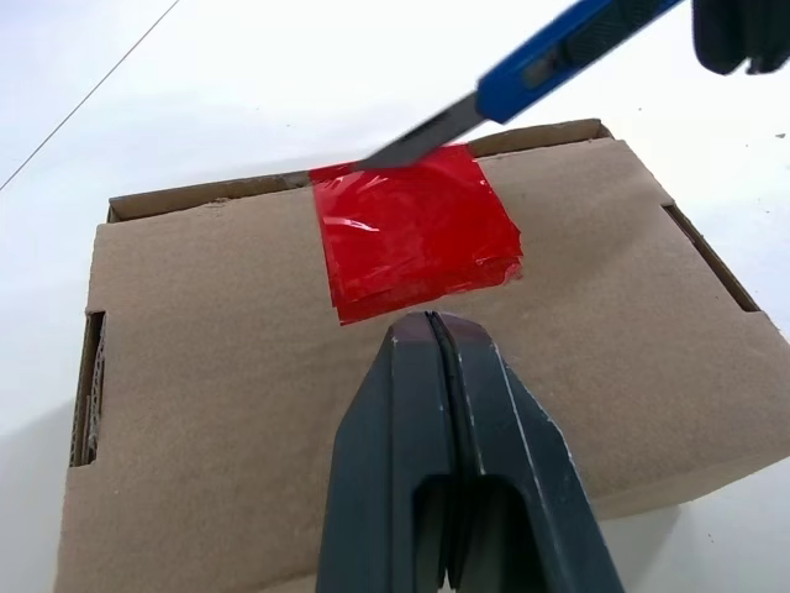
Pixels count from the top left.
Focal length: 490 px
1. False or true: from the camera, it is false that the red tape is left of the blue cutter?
False.
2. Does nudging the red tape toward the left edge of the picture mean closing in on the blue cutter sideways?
No.
